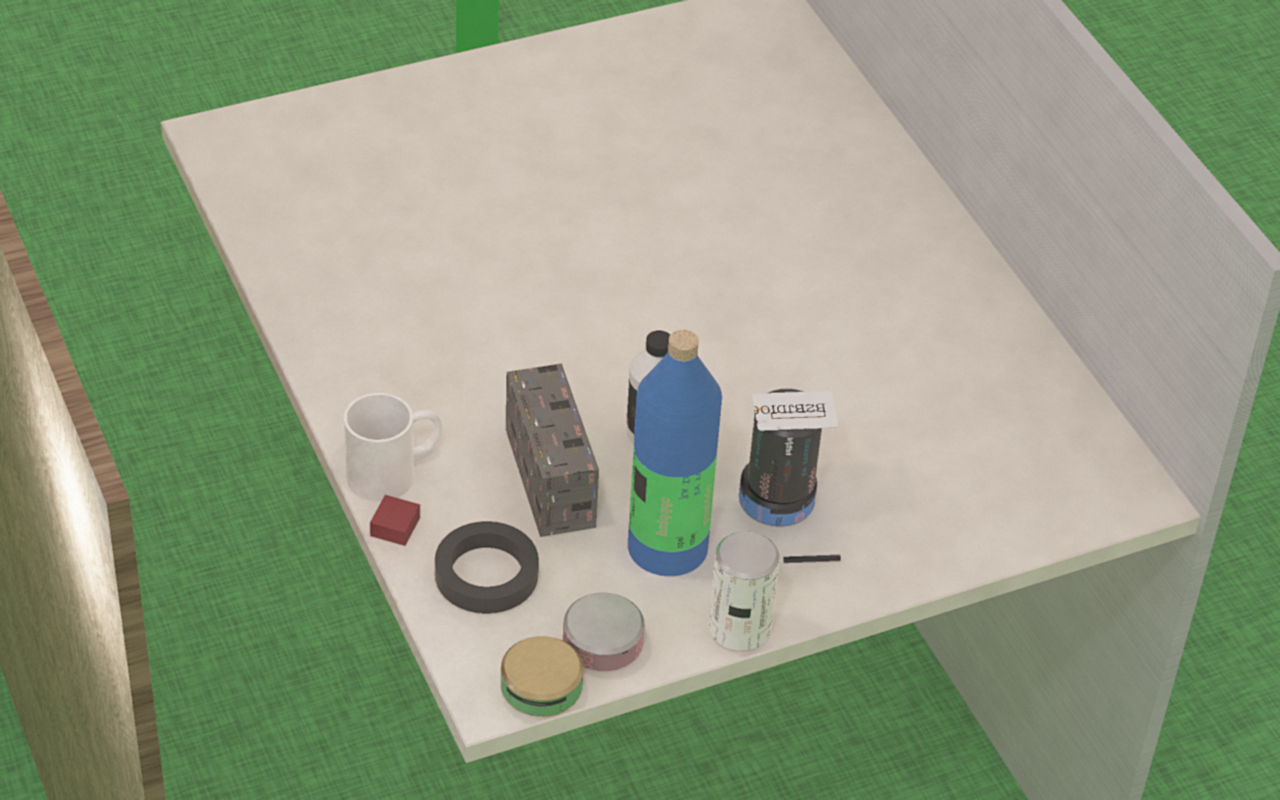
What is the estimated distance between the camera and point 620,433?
3.178 meters

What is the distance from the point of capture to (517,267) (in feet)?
11.041

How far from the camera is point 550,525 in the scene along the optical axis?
10.011ft

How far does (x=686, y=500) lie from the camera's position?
9.670 feet

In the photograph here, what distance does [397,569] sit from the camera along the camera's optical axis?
301.9cm

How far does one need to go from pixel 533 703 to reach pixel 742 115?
1.011 metres

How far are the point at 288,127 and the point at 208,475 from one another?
0.758 metres

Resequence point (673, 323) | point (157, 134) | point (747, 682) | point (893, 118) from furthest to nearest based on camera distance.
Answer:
point (157, 134) → point (747, 682) → point (893, 118) → point (673, 323)

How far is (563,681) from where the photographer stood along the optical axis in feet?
9.436

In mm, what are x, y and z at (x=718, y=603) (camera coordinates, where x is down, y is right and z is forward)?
(211, 81, 2922)

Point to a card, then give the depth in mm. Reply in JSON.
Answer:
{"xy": [795, 410], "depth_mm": 3010}

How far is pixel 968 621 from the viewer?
3793mm

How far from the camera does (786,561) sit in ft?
9.996

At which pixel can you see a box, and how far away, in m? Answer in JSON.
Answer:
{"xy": [551, 450], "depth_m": 3.025}

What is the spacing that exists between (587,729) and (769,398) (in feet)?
3.052

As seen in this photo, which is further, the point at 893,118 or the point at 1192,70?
the point at 1192,70

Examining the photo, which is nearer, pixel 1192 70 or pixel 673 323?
pixel 673 323

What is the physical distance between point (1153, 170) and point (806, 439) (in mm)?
474

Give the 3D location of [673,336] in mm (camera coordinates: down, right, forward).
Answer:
(-64, 34, 2843)
